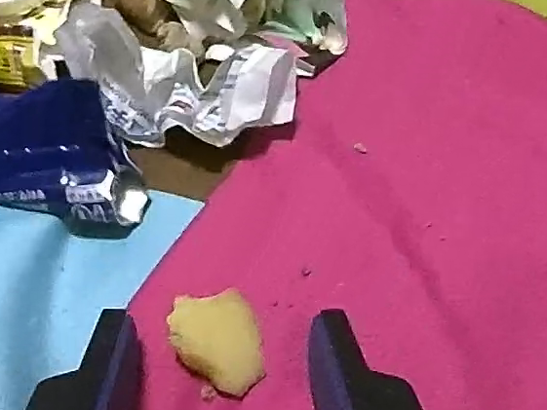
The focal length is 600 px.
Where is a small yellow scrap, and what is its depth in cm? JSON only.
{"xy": [213, 332], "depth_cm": 12.2}
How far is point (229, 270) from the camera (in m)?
0.139
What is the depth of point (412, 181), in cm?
15.9
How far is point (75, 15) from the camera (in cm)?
16.3
